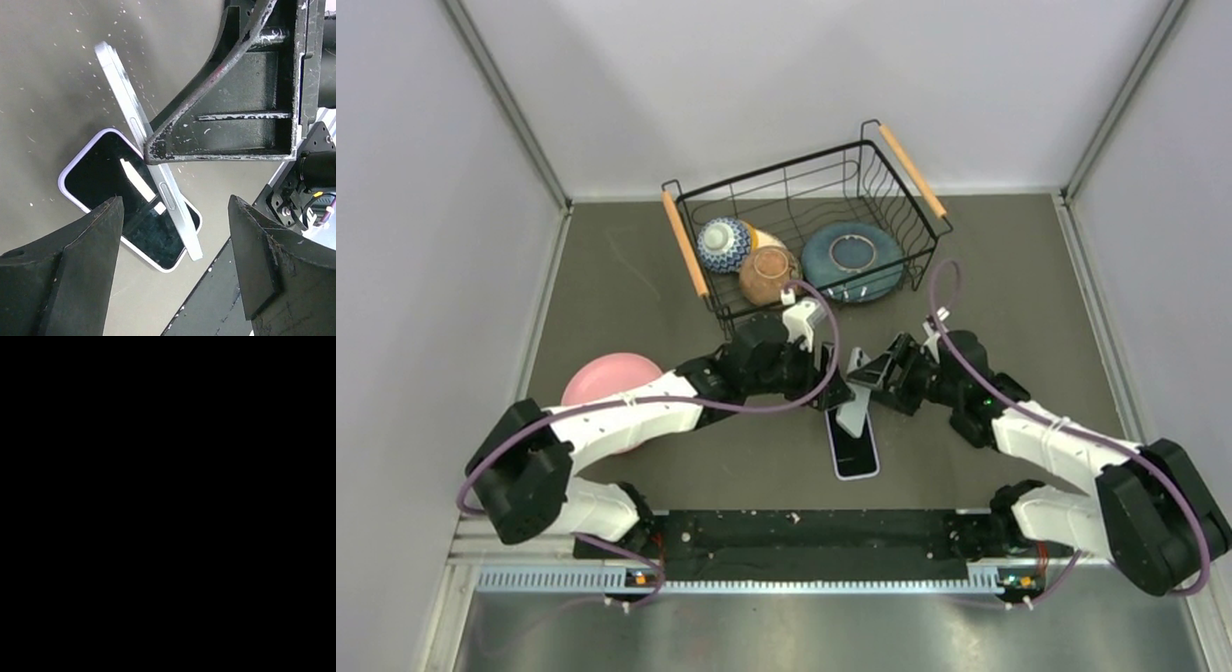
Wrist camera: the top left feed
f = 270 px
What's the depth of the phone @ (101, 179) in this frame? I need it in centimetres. Around 24.9 centimetres.
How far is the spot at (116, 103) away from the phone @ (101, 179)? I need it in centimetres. Around 7.7 centimetres.
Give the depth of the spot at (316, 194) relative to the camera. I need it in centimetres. Around 43.7 centimetres.
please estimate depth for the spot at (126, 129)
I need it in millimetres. Around 275 millimetres.
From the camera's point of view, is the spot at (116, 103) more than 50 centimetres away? No.
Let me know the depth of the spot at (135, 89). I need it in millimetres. Around 283 millimetres.
